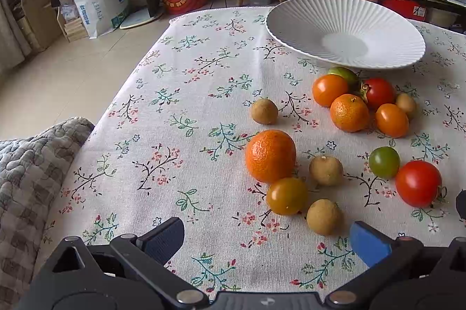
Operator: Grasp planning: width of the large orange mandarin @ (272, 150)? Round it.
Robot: approx. 4 centimeters
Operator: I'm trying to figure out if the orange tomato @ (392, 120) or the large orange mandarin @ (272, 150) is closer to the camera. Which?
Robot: the large orange mandarin
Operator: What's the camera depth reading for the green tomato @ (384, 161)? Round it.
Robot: approx. 20 centimeters
